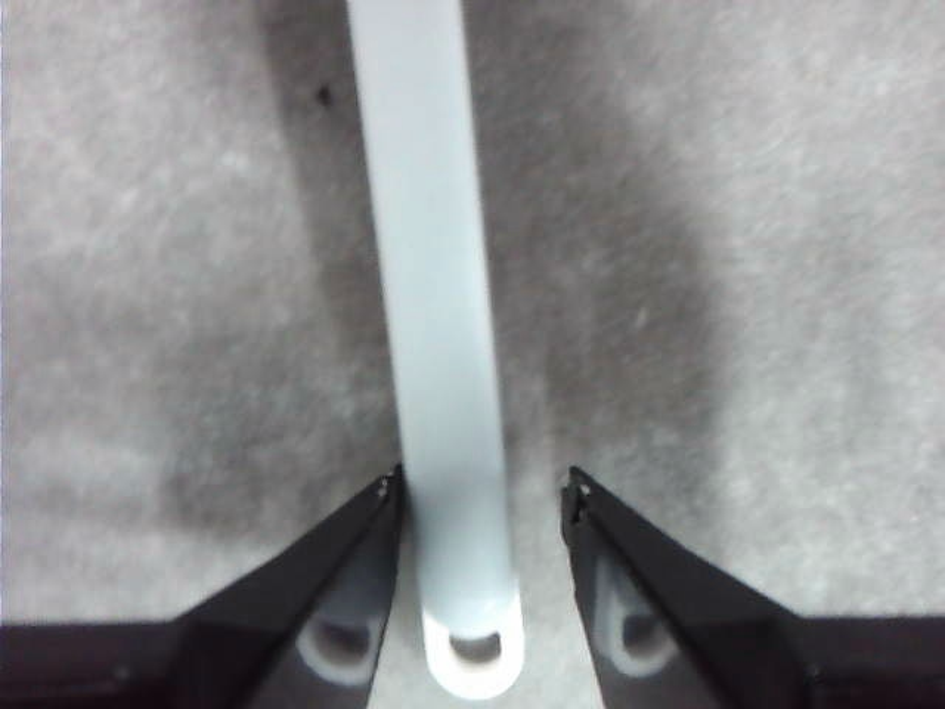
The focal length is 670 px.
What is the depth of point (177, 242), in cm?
12.9
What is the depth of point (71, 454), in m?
0.128
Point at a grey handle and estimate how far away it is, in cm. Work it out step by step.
Location: (436, 296)
Edge pixels: (392, 353), (493, 342)
Span in the image = √((493 − 392)² + (353 − 342)²) = 102 px
Physical span ≈ 1.8 cm
Depth = focal length × physical span / span in the image = 670 × 1.8 / 102 = 11.8 cm
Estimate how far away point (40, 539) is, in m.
0.127
